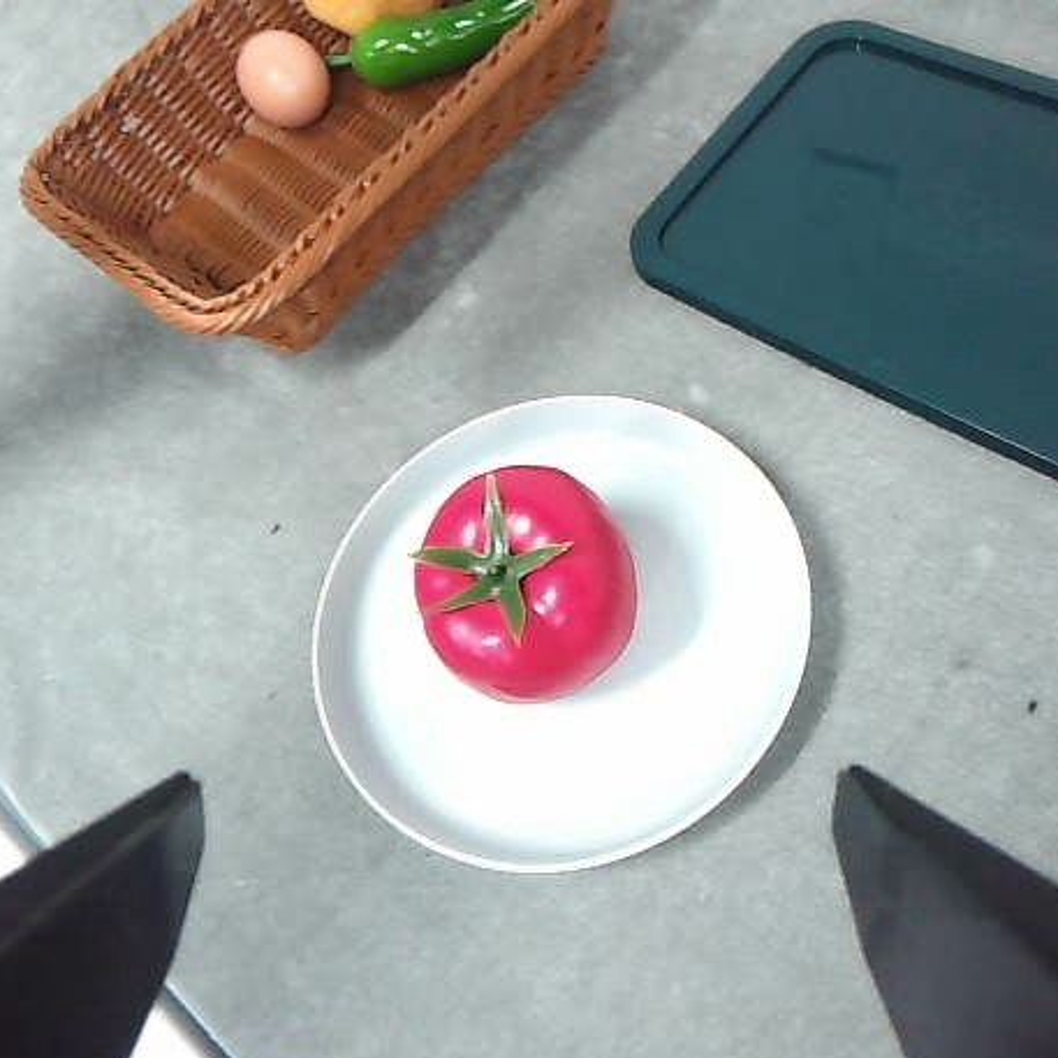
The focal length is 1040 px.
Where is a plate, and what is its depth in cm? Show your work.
Location: (711, 695)
Edges: (313, 635), (809, 635)
Size in the image = 809 − 313 = 496 px
True size ≈ 18.4 cm
Depth = focal length × true size ÷ size in the image = 1040 × 18.4 ÷ 496 = 38.6 cm
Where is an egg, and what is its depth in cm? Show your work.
Location: (283, 75)
Edges: (241, 95), (325, 63)
Size in the image = √((325 − 241)² + (95 − 63)²) = 90 px
True size ≈ 4.6 cm
Depth = focal length × true size ÷ size in the image = 1040 × 4.6 ÷ 90 = 53.2 cm
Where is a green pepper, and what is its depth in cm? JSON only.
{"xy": [431, 42], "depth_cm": 50.8}
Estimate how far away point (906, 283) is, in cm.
41.6
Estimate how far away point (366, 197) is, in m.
0.439
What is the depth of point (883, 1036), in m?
0.309
